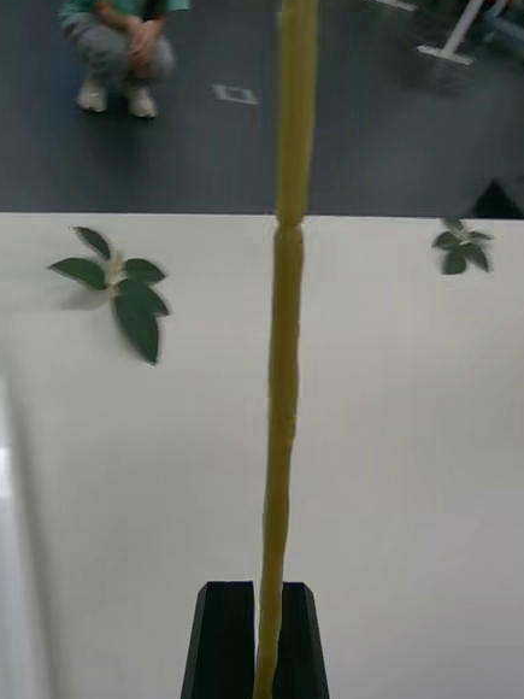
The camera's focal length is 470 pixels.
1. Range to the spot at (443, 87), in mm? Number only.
3719
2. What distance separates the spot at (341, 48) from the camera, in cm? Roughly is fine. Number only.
352
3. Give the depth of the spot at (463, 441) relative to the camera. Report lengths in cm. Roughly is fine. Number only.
49
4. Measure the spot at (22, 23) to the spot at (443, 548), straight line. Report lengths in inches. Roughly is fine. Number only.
114
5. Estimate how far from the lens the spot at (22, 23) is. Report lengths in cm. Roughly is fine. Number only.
230
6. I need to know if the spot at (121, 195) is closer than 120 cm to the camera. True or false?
False.
